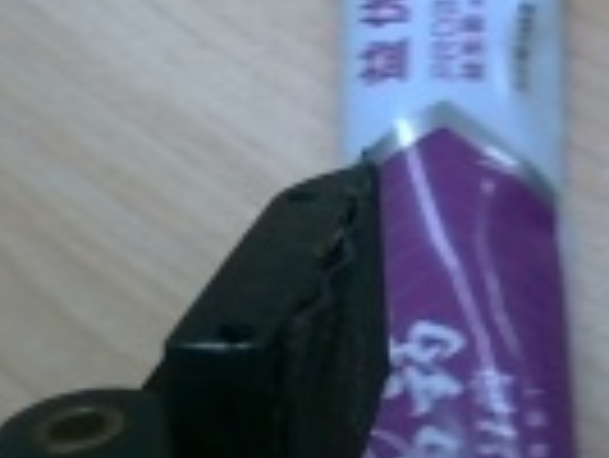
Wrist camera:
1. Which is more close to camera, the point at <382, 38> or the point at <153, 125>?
The point at <382, 38>
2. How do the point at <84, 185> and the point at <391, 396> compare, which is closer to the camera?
The point at <391, 396>
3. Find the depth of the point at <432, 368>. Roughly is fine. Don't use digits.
Six inches
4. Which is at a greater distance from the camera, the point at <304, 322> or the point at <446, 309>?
The point at <446, 309>
